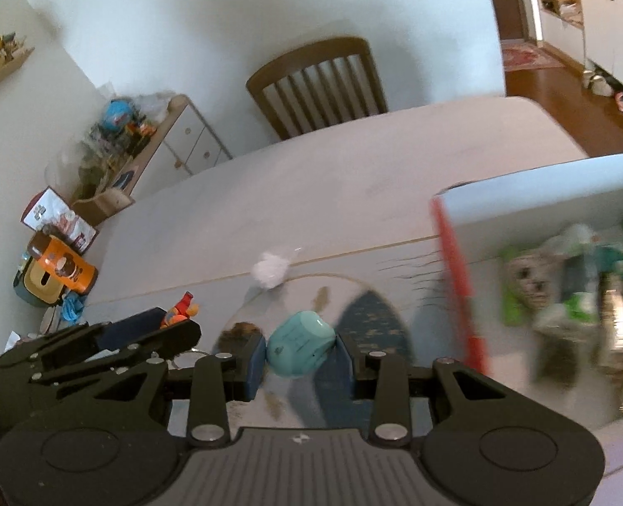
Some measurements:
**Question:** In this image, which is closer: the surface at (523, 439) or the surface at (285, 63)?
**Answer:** surface at (523, 439)

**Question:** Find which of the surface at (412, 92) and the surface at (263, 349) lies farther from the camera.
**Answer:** surface at (412, 92)

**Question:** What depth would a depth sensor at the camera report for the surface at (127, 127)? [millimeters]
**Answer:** 898

